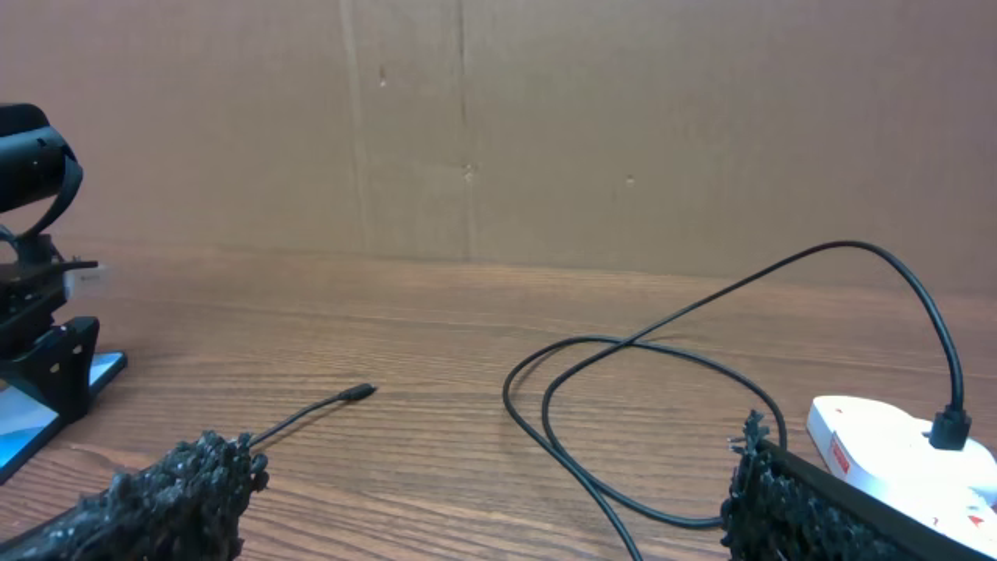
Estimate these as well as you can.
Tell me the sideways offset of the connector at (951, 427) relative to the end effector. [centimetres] Right: 23.7 centimeters.
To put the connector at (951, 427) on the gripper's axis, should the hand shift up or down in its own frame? Down.
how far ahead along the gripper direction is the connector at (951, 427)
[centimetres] Approx. 13.5 centimeters.
